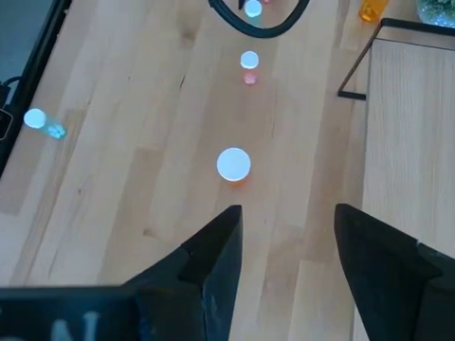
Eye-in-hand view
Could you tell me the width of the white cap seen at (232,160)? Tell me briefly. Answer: Close to 45 millimeters.
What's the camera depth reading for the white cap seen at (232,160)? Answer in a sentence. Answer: Its depth is about 419 millimeters.
